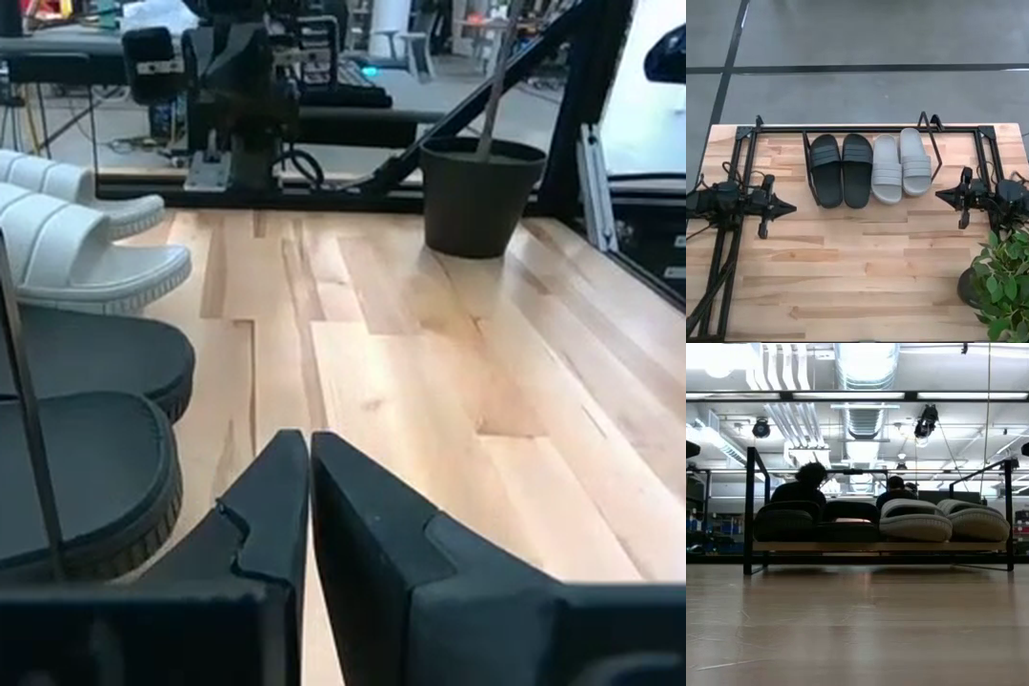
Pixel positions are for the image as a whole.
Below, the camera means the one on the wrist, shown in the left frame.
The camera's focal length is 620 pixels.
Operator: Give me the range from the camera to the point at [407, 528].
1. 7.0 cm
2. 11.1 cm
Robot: 1
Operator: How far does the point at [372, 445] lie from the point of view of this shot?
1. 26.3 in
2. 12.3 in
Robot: 2
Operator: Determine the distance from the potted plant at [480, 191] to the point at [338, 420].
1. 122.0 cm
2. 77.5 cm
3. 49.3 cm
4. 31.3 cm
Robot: 4
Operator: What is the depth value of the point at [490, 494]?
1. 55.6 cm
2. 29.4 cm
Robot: 2
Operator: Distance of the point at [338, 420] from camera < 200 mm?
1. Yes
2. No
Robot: 2
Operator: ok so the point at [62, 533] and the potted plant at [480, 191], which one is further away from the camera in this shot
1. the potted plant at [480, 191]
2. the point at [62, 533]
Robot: 1
